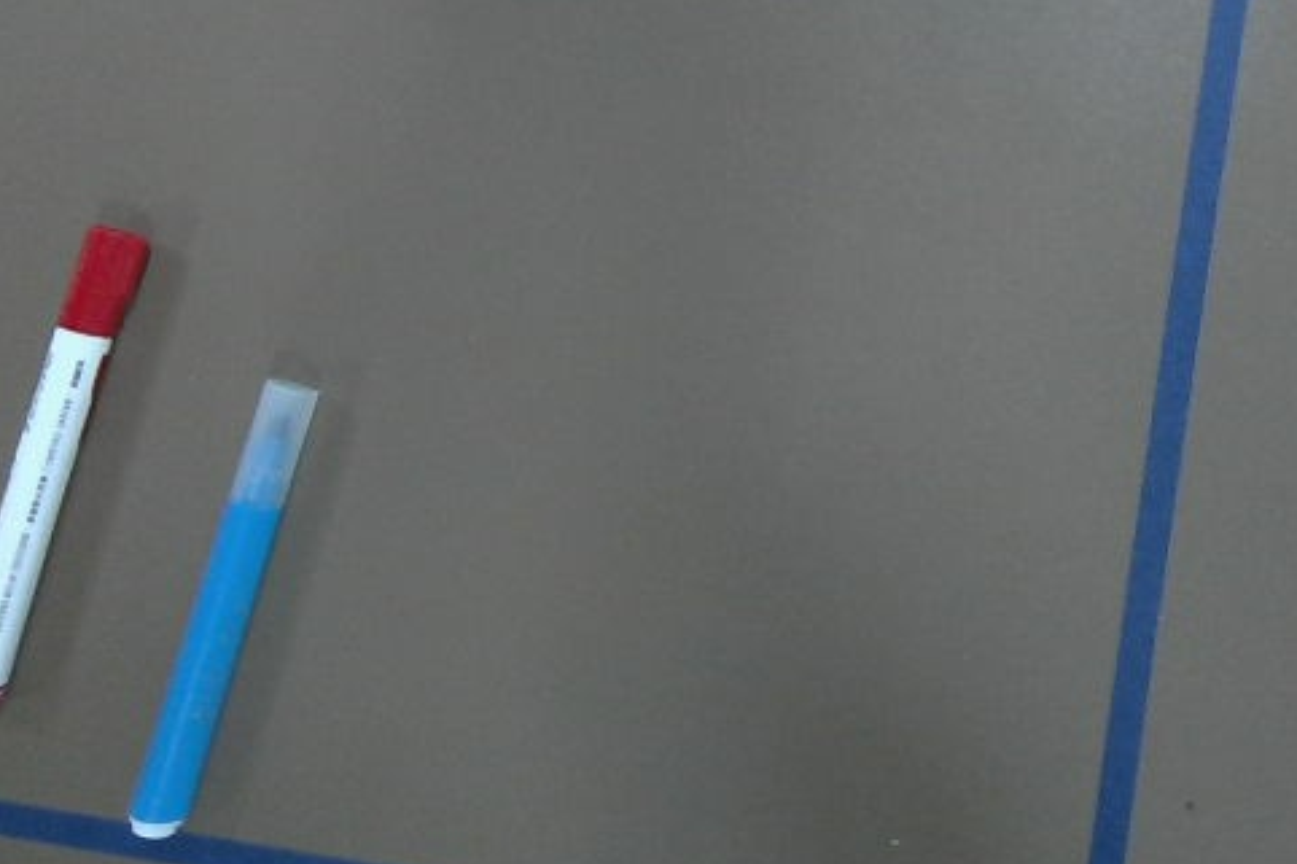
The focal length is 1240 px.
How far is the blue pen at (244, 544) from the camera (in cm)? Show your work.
Real size ≈ 13.2 cm
Endpoints: (151, 837), (295, 385)
Size in the image = sqrt((295 - 151)^2 + (837 - 385)^2) = 474 px
Depth = focal length * real size / size in the image = 1240 * 13.2 / 474 = 34.5 cm
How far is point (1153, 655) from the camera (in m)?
0.35
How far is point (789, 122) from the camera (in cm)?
36.8
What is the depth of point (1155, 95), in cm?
36.4
